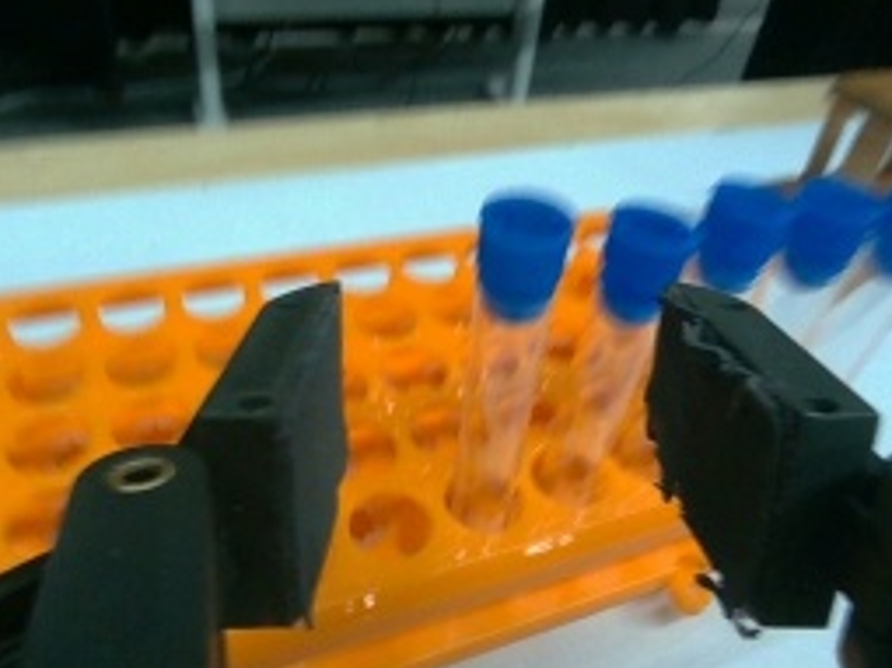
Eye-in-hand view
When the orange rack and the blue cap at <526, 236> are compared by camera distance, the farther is the orange rack.
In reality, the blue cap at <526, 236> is 1.5 cm wide.
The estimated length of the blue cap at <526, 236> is 2.2 cm.
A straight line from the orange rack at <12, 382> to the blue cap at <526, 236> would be 13.9 cm long.
